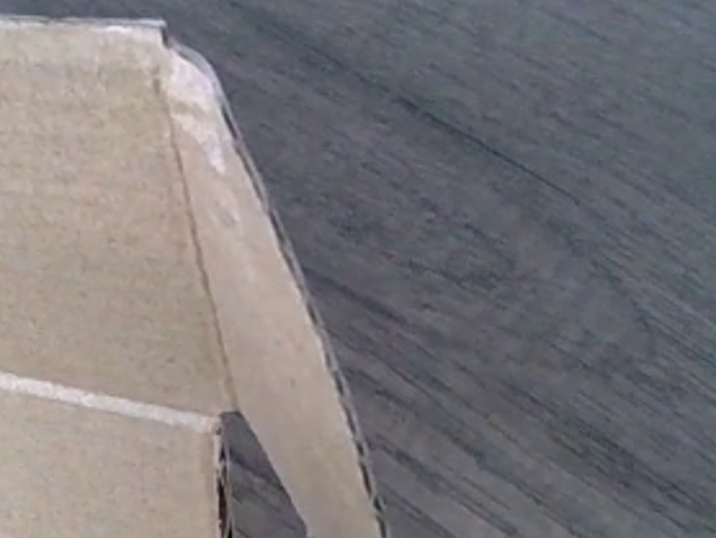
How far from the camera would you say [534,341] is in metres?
0.24

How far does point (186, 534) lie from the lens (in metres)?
0.12

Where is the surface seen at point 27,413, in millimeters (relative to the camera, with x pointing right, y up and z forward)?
(-39, -17, 115)

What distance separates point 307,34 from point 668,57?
0.299 ft

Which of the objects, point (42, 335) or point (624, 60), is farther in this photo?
point (624, 60)

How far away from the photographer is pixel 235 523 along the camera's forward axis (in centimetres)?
23.2

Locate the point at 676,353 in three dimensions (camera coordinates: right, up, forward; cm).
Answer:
(6.9, -1.9, 23.1)

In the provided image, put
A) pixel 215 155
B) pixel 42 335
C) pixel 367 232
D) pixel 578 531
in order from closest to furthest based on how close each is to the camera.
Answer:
1. pixel 215 155
2. pixel 42 335
3. pixel 578 531
4. pixel 367 232

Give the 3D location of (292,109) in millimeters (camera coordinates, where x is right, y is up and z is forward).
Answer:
(-18, 42, 271)

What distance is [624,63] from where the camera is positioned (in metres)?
0.26

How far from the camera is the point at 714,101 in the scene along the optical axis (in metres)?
0.25

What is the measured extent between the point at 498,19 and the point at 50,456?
7.45 inches

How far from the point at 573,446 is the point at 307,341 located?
0.15 metres

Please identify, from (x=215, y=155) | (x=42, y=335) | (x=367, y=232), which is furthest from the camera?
(x=367, y=232)

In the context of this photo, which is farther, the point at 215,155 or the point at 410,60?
the point at 410,60

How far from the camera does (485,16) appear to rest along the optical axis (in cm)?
27.1

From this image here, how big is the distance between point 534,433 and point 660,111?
8.4 cm

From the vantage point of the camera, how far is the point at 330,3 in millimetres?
281

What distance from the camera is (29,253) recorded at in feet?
0.33

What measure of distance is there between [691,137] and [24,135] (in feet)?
0.63

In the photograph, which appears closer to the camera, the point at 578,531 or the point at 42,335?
the point at 42,335

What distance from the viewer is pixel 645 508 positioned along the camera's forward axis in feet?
0.72

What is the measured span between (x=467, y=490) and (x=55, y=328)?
142 millimetres
